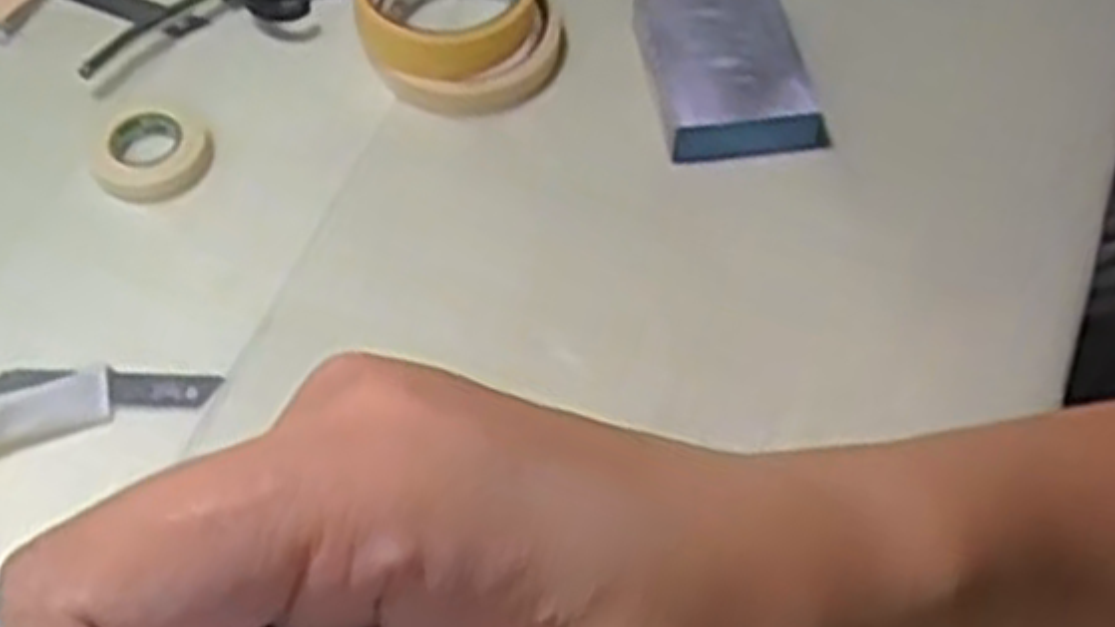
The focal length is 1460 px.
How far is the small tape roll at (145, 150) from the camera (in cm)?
68.6
